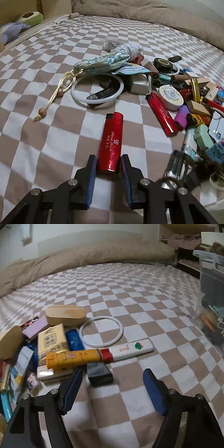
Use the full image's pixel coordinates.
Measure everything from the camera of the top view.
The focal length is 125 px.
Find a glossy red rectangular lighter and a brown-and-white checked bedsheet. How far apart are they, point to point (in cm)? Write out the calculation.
Glossy red rectangular lighter: pixel (111, 143), depth ≈ 12.8 cm
Brown-and-white checked bedsheet: pixel (6, 129), depth ≈ 13.5 cm
Offset in the image plane ≈ 14.7 cm
Depth offset = 13.5 - 12.8 = 0.7 cm
Straight-line distance = √(offset in the image plane² + depth offset²) = √(14.7² + 0.7²) = 14.7 cm
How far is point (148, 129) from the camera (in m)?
0.16
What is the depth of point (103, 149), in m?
0.12
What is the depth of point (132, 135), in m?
0.15
